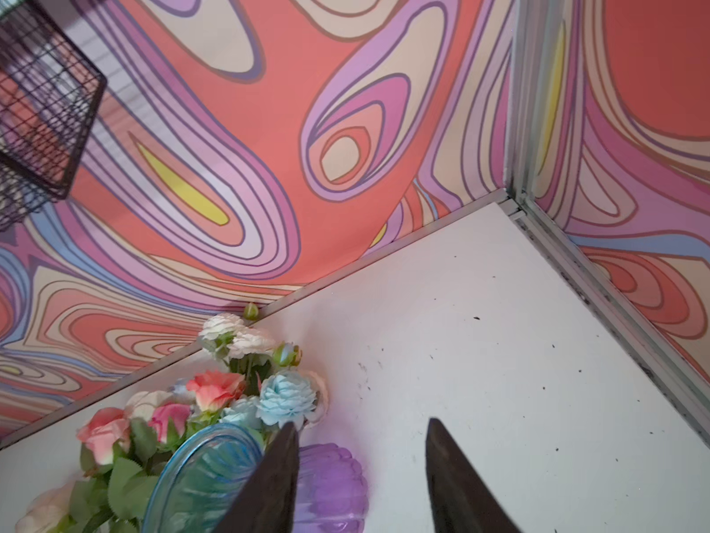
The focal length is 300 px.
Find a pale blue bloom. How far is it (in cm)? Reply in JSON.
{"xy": [289, 396], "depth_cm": 34.9}
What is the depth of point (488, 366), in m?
0.384
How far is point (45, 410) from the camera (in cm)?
63.8
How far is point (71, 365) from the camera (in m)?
0.562
